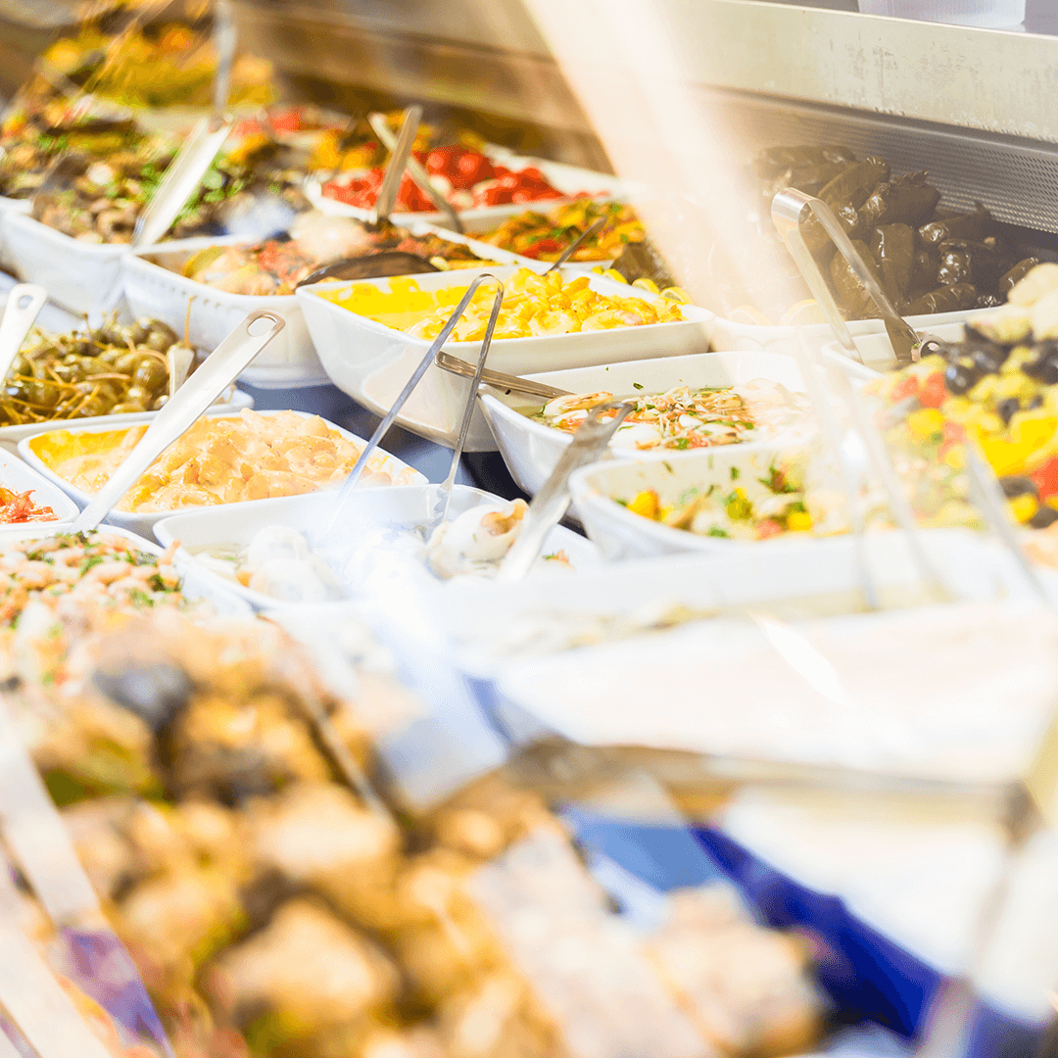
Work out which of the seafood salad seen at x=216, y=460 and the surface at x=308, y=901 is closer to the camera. the surface at x=308, y=901
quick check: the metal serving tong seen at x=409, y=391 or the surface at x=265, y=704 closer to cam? the surface at x=265, y=704
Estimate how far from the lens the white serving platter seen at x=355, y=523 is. approximately 1162 mm
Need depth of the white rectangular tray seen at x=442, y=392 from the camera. approximately 1299 mm
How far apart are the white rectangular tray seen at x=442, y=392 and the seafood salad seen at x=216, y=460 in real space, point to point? approximately 163 mm
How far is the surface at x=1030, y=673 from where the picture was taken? approximately 825 mm
